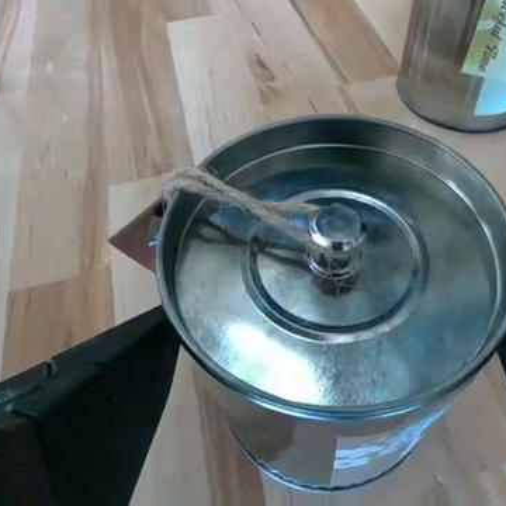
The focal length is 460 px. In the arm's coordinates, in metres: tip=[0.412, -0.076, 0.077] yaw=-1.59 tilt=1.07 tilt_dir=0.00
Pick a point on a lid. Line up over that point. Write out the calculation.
Lid: pixel (347, 331)
Where the gripper would land: (341, 336)
Offset right in the image ≈ 0.001 m
Offset up in the image ≈ -0.007 m
Image right, in the arm's axes = (cos(yaw), sin(yaw)) = (cos(-1.59), sin(-1.59)) = (-0.019, -1.000)
Image up, in the arm's axes = (-sin(yaw), cos(yaw)) = (1.000, -0.019)
Move = offset right · image right + offset up · image up = 0.001 · (-0.019, -1.000) + (-0.007) · (1.000, -0.019) = (-0.007, -0.001) m
Goal = tip + move = (0.412, -0.076) + (-0.007, -0.001) = (0.405, -0.077) m
Length of the move = √((-0.007)² + (-0.001)²) = 0.007 m
Lined up to begin with (within 0.02 m)? 0.007 < 0.02, so yes
